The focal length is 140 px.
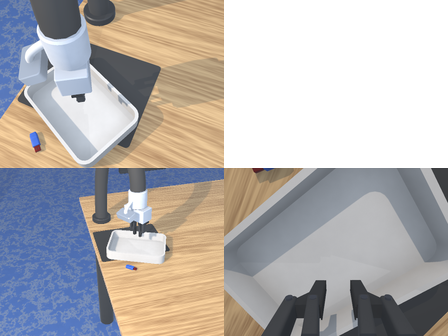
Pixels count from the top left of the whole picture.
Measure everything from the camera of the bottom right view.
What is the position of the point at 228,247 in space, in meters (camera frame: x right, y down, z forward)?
(-0.116, -0.005, 0.145)

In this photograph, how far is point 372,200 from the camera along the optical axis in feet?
0.485

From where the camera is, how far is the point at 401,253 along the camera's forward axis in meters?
0.162

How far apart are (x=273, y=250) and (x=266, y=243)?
0.011m

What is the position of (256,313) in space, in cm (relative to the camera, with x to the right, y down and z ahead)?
(-9.2, 7.1, 15.6)

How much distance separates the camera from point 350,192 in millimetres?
147

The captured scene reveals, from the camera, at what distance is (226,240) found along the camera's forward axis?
13.3cm

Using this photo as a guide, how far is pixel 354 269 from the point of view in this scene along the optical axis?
17.0 cm

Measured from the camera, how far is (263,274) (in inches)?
7.04

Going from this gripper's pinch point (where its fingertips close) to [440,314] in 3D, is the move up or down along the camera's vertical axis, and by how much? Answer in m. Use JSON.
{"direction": "down", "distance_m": 0.057}

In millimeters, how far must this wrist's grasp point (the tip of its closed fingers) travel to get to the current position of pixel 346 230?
70

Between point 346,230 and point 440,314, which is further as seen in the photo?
point 440,314

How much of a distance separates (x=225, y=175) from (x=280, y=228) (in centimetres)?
8.4

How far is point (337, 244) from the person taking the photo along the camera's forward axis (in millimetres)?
163

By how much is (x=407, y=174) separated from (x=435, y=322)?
0.197 m

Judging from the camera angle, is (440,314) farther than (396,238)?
Yes

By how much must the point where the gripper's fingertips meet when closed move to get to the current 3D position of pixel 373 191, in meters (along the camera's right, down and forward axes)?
(0.039, -0.093, 0.032)

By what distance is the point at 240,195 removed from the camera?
158 mm

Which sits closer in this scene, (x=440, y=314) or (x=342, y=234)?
(x=342, y=234)

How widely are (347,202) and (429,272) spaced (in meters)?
0.117

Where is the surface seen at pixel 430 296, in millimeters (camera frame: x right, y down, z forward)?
(125, 59, 179)

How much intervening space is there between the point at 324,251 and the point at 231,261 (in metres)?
0.114

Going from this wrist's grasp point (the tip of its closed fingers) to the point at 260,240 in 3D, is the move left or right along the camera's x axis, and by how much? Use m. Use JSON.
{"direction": "left", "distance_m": 0.094}

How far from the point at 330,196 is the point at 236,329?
0.804ft

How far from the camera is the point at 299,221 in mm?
158
